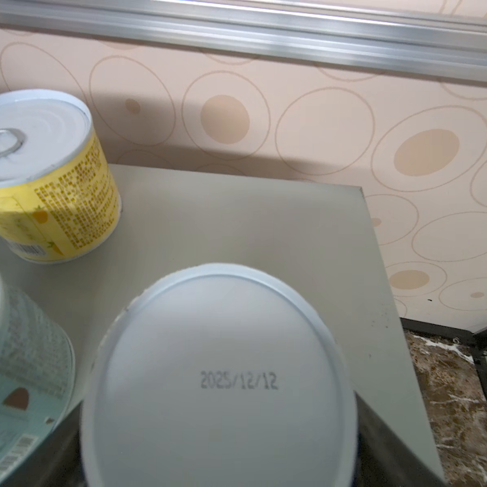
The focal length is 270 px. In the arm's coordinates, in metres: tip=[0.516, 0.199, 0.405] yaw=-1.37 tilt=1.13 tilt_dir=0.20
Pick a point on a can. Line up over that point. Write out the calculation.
Can: at (17, 151)
Where the gripper would land: (217, 413)
Error right in the picture ≈ -0.099 m
Error up in the picture ≈ 0.096 m
Picture right, in the arm's axes = (cos(yaw), sin(yaw)) = (cos(-1.37), sin(-1.37)) = (0.199, -0.980)
Picture up, in the arm's axes = (-sin(yaw), cos(yaw)) = (0.980, 0.199)
Move = error right × picture right + error up × picture up = -0.099 × (0.199, -0.980) + 0.096 × (0.980, 0.199) = (0.074, 0.116) m
New position = tip + move = (0.516, 0.199) + (0.074, 0.116) = (0.590, 0.315) m
Distance to move = √(0.074² + 0.116²) = 0.138 m
Lined up already (within 0.02 m)? 0.138 ≥ 0.02, so no
